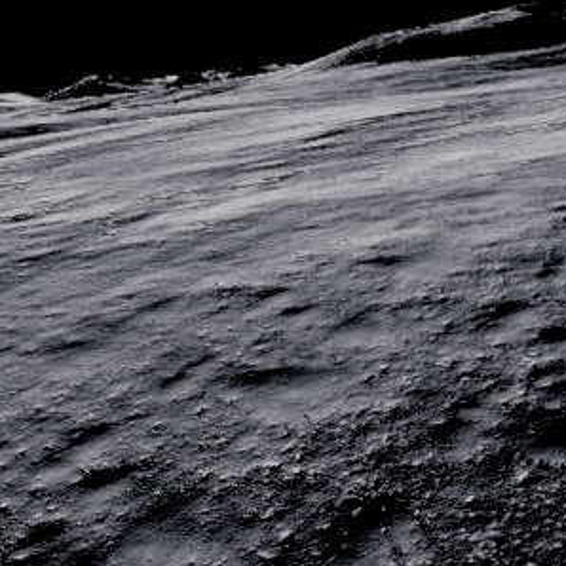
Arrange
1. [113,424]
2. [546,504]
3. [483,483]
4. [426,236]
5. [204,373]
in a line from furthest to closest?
1. [426,236]
2. [204,373]
3. [113,424]
4. [483,483]
5. [546,504]

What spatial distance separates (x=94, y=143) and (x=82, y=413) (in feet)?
132

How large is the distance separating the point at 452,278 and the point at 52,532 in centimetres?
680

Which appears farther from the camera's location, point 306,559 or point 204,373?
point 204,373

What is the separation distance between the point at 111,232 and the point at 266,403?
11.8m

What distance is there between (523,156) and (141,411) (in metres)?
13.6

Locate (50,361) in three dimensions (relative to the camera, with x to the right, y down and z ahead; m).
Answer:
(-3.74, 1.34, 10.27)

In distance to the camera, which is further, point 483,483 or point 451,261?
point 451,261

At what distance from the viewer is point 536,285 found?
8868 mm

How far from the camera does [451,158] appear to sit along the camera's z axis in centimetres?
1880

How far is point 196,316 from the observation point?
10640mm

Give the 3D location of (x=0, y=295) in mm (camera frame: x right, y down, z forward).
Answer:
(-6191, 397, 14434)

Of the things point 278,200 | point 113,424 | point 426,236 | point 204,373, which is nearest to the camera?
point 113,424

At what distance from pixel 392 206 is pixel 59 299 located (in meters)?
7.60

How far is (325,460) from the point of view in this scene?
6256 millimetres

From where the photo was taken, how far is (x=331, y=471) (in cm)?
607

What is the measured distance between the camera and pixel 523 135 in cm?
2107

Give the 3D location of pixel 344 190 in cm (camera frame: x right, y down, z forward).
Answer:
(175, -240, 1715)

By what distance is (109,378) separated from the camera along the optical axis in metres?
9.17

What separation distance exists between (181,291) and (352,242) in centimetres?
355

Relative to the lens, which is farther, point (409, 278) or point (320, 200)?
point (320, 200)

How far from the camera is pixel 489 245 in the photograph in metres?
10.9

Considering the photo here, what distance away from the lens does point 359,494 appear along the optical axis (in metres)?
5.68
